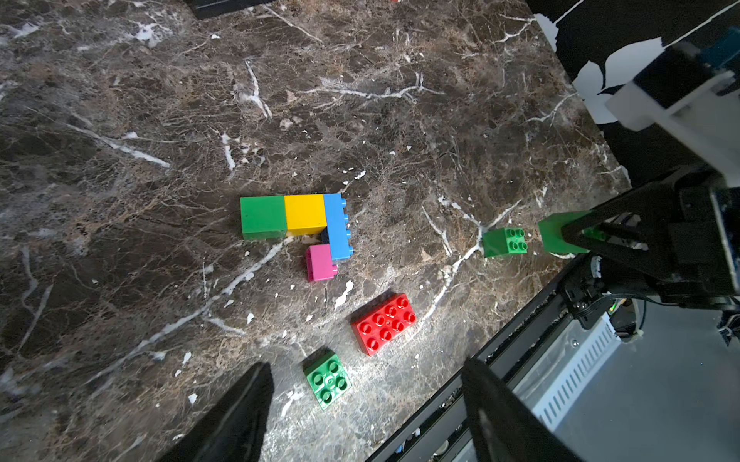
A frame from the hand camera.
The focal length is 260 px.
Next, the distance between the point at (405, 395) and the loose green brick located at (328, 380).
=> roughly 94 mm
Of the loose green brick located at (328, 380) and the point at (405, 395), which is a longer way from the camera?
=> That would be the point at (405, 395).
Using depth, how far is the point at (222, 424) from the point at (210, 369)?
=> About 197 mm, straight-line.
Work out which of the point at (210, 369) and the point at (222, 424) is closer to the camera.
=> The point at (222, 424) is closer to the camera.
For this image, determine the depth of the point at (156, 37).
=> I'd say 275 mm.
the depth at the point at (320, 109)?
=> Somewhere near 322 mm.
